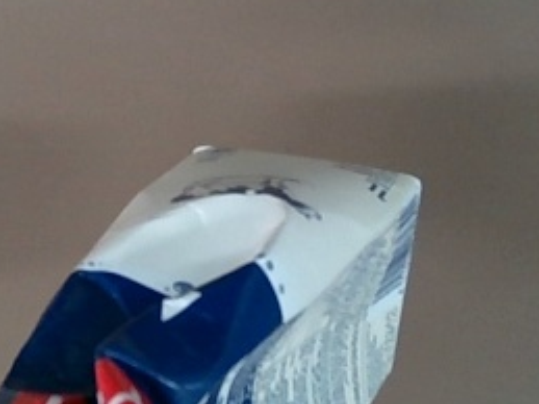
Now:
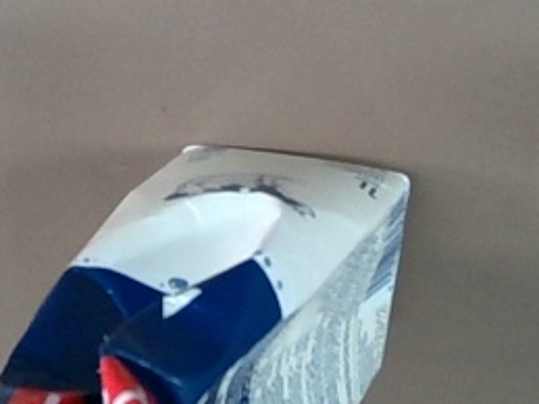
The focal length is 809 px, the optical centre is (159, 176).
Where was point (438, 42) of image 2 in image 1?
[439, 95]
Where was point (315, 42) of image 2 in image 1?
[376, 102]
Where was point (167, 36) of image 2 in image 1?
[294, 107]
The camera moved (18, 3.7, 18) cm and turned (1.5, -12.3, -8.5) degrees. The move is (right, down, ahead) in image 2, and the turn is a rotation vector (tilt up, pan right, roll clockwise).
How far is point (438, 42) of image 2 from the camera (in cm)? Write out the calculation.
In image 1: (439, 95)
Lens distortion: small
Corrected for the turn = (439, 95) rotated by (-1.5, 12.3, 8.5) degrees = (660, 169)
Parallax in x = 660 - 438 = 222 px
Pixels from centre = 660 - 159 = 501 px
Depth = (focal length * move right - pixels from centre * move ahead) / parallax = (809 * 18 - 501 * 18) / 222 = (14562 - 9018) / 222 = 5544 / 222 = 25.0 cm
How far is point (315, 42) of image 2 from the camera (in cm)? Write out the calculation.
In image 1: (376, 102)
Lens distortion: small
Corrected for the turn = (376, 102) rotated by (-1.5, 12.3, 8.5) degrees = (584, 167)
Parallax in x = 584 - 315 = 269 px
Pixels from centre = 584 - 159 = 425 px
Depth = (focal length * move right - pixels from centre * move ahead) / parallax = (809 * 18 - 425 * 18) / 269 = (14562 - 7650) / 269 = 6912 / 269 = 25.7 cm
